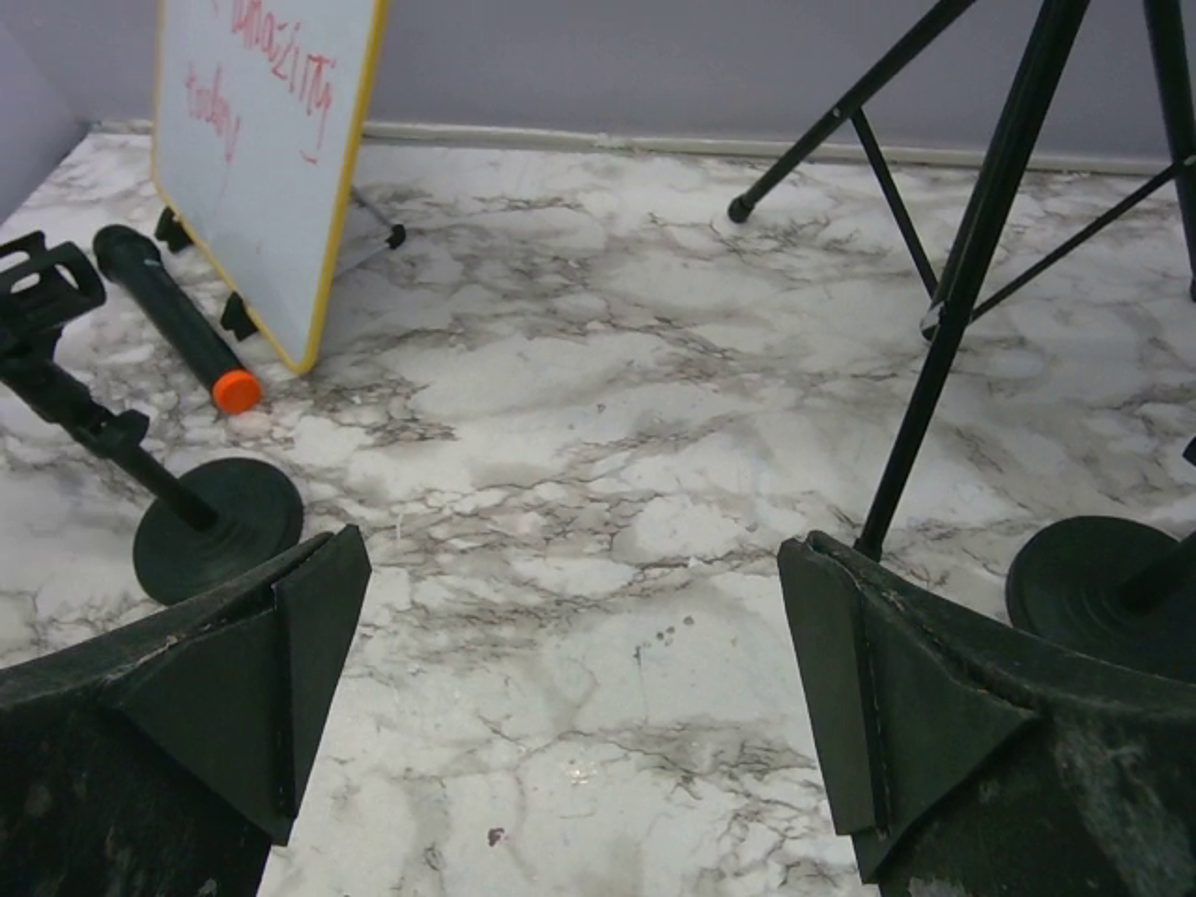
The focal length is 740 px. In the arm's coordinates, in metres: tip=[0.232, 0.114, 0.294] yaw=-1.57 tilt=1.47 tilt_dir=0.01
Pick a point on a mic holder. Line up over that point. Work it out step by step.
Mic holder: pixel (221, 518)
Spot straight below the gripper: (654, 796)
Error right in the picture ≈ -0.278 m
Error up in the picture ≈ 0.169 m
Picture right, in the arm's axes = (cos(yaw), sin(yaw)) = (cos(-1.57), sin(-1.57)) = (0.001, -1.000)
Picture up, in the arm's axes = (-sin(yaw), cos(yaw)) = (1.000, 0.001)
Move = error right × picture right + error up × picture up = -0.278 × (0.001, -1.000) + 0.169 × (1.000, 0.001) = (0.169, 0.278) m
Target = tip + move = (0.232, 0.114) + (0.169, 0.278) = (0.401, 0.392) m
Length of the move = √(0.169² + 0.278²) = 0.325 m
Lined up already (within 0.02 m)? 0.325 ≥ 0.02, so no
